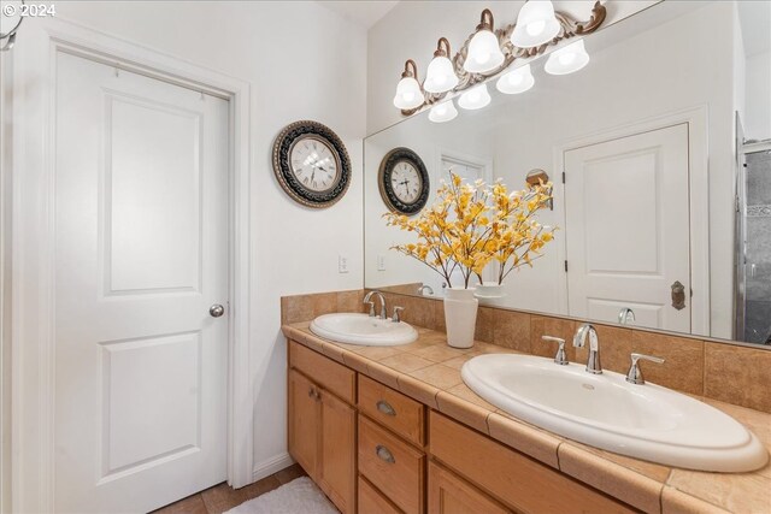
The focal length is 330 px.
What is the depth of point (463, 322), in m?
1.373
